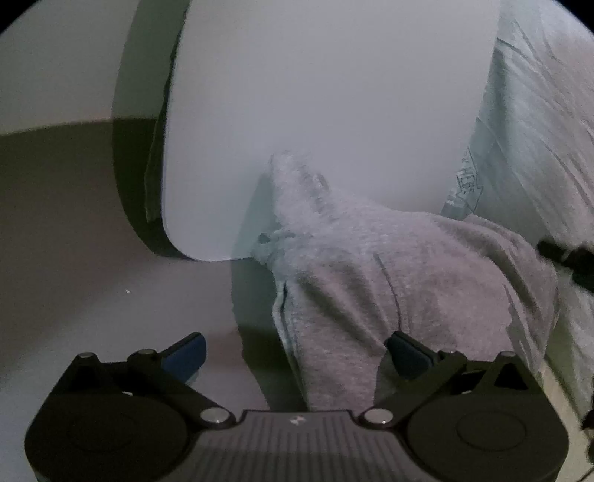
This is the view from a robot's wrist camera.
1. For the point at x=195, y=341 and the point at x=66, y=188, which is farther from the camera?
the point at x=66, y=188
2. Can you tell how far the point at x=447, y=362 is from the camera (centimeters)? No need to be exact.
about 8 cm
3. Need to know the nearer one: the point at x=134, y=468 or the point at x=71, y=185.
the point at x=134, y=468
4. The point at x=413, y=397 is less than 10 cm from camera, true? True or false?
true
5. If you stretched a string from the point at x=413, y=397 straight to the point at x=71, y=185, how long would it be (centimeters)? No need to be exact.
about 34 cm
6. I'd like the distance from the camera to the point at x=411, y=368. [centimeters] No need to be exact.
about 11 cm
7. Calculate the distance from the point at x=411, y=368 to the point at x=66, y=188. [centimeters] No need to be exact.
about 34 cm
